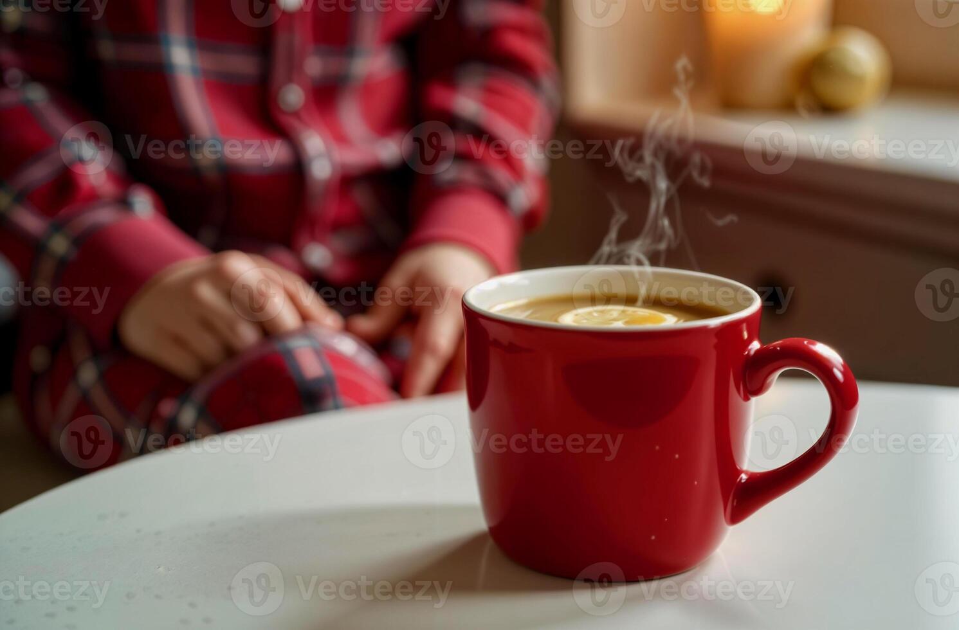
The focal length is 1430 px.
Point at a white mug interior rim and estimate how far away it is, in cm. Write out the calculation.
Pixel: (575, 273)
Opposite edges: (466, 294), (759, 299)
Size in pixels = √((759 - 466)² + (299 - 294)²) = 293 px
Actual size ≈ 9.7 cm
Depth = focal length · actual size / size in pixels = 1430 · 9.7 / 293 = 47.3 cm
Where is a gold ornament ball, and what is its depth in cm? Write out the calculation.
Pixel: (849, 70)
Opposite edges: (819, 101), (878, 40)
Size in pixels = √((878 - 819)² + (101 - 40)²) = 85 px
Actual size ≈ 5.7 cm
Depth = focal length · actual size / size in pixels = 1430 · 5.7 / 85 = 95.9 cm
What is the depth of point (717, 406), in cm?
43.2
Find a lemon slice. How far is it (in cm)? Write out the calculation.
Pixel: (615, 316)
Opposite edges: (559, 315), (678, 317)
Size in pixels = √((678 - 559)² + (317 - 315)²) = 119 px
Actual size ≈ 3.8 cm
Depth = focal length · actual size / size in pixels = 1430 · 3.8 / 119 = 45.7 cm
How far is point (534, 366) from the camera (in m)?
0.43
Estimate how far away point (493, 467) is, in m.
0.45
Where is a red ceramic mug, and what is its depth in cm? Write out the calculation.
Pixel: (627, 422)
Opposite edges: (474, 436), (857, 402)
Size in pixels = √((857 - 474)² + (436 - 402)²) = 385 px
Actual size ≈ 11.6 cm
Depth = focal length · actual size / size in pixels = 1430 · 11.6 / 385 = 43.1 cm
